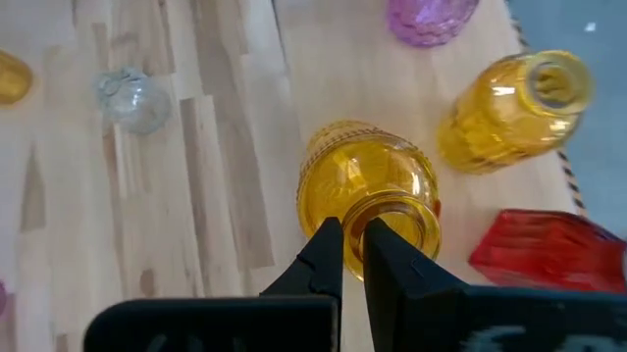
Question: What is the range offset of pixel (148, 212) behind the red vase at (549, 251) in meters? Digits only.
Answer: 0.223

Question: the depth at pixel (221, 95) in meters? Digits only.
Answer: 0.421

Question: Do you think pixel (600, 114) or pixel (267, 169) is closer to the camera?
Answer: pixel (267, 169)

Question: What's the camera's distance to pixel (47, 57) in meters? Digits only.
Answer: 0.438

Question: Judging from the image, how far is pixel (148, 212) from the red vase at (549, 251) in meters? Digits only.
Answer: 0.403

